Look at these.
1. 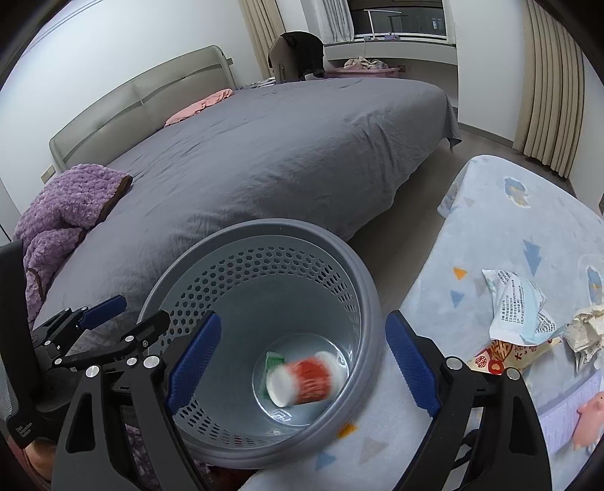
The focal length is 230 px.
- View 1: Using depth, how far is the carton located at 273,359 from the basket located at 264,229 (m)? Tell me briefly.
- ~0.259 m
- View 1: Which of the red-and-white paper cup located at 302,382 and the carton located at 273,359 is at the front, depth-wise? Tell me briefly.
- the red-and-white paper cup
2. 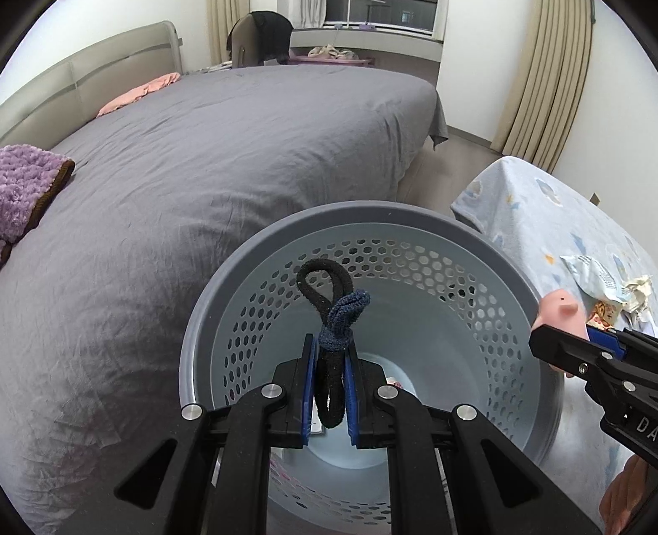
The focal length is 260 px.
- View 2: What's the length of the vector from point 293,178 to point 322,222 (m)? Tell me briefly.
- Roughly 0.103 m.
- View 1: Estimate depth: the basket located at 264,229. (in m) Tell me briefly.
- Around 0.280 m.
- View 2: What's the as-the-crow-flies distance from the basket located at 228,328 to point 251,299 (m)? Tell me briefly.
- Approximately 0.035 m.
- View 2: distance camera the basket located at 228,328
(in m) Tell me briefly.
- I'd estimate 0.176 m.
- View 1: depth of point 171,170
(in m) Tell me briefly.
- 0.495 m, roughly.
